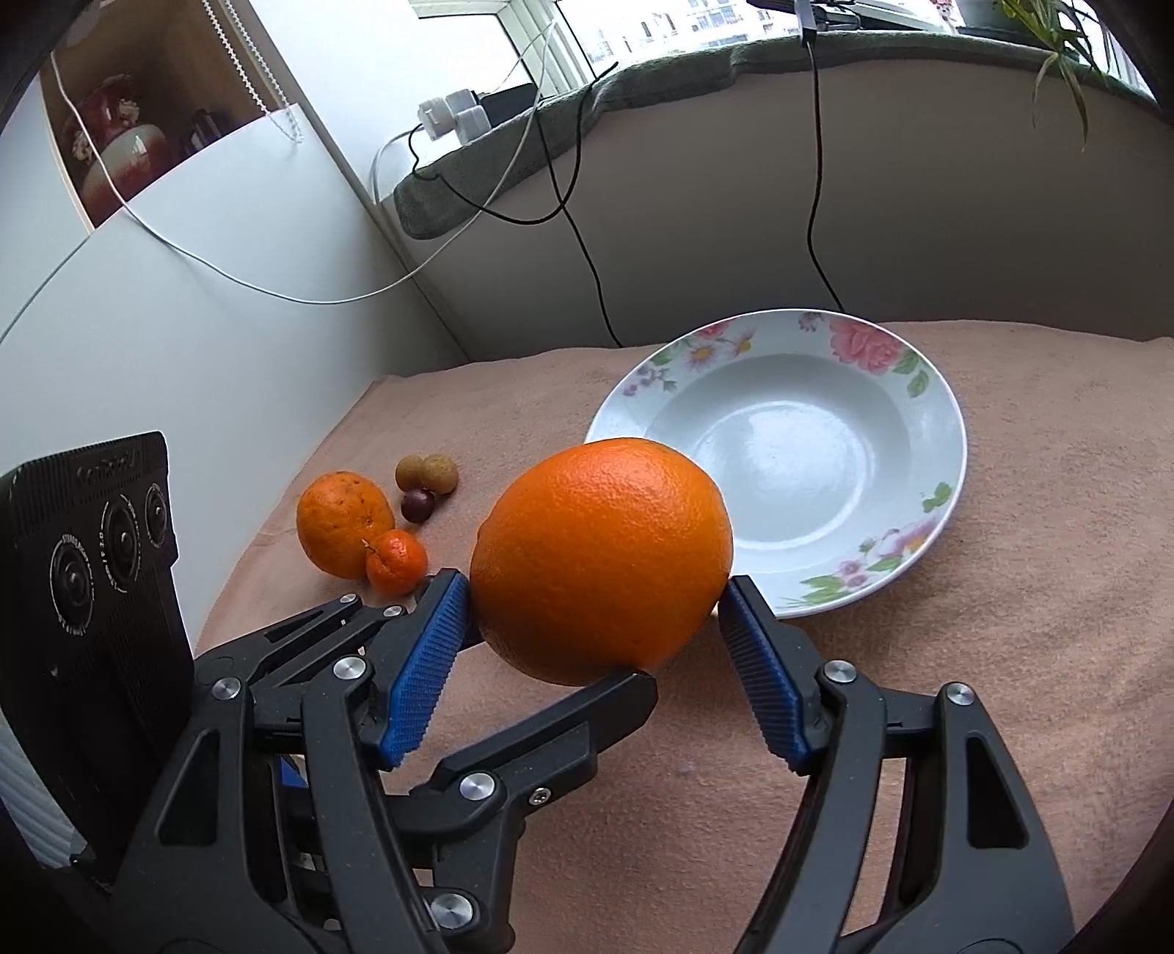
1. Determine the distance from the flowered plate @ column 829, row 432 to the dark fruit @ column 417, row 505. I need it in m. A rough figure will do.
0.25m
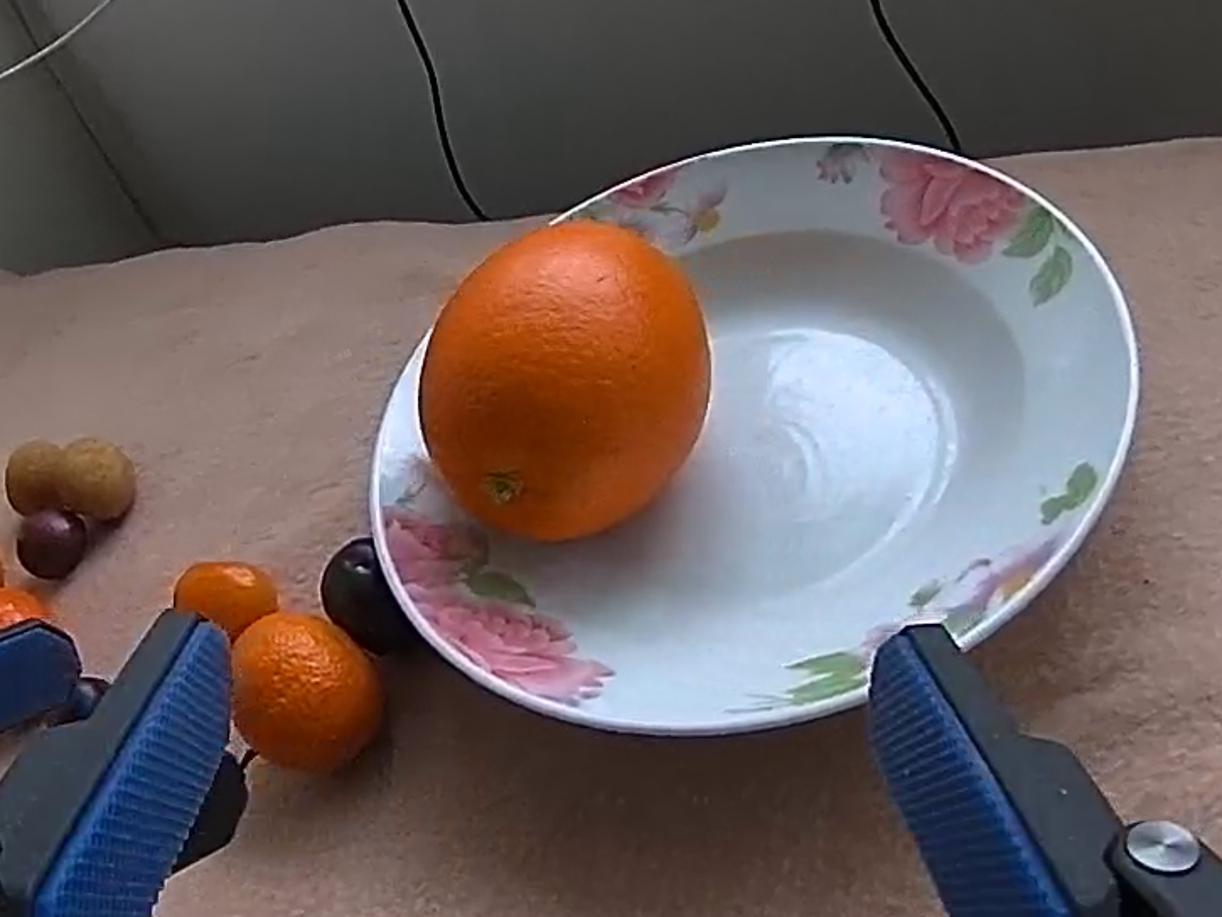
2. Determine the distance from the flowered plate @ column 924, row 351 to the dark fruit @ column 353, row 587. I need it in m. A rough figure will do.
0.15m
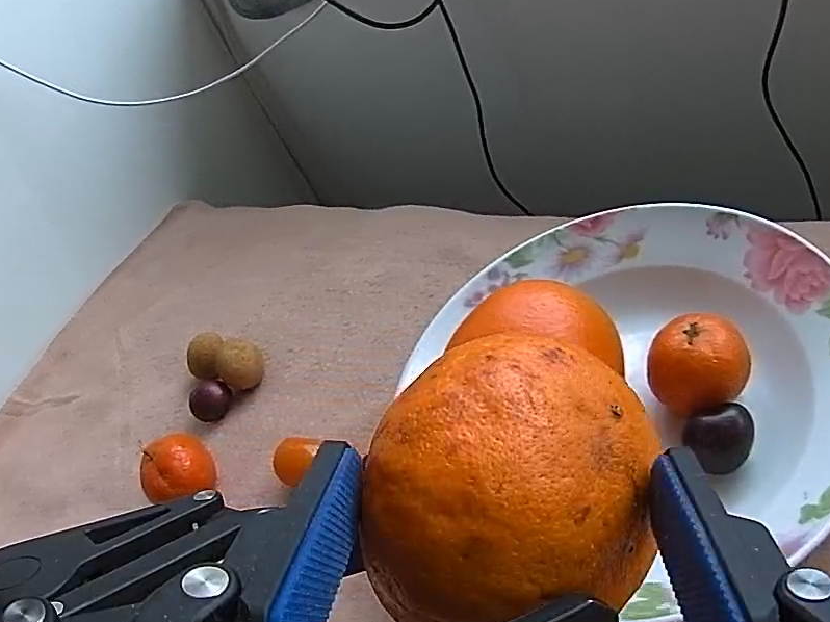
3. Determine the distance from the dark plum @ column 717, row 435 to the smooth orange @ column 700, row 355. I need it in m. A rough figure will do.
0.03m
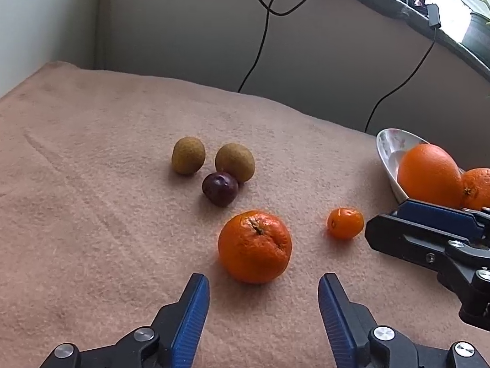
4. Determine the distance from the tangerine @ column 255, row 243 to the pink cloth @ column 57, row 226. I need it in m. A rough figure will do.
0.12m
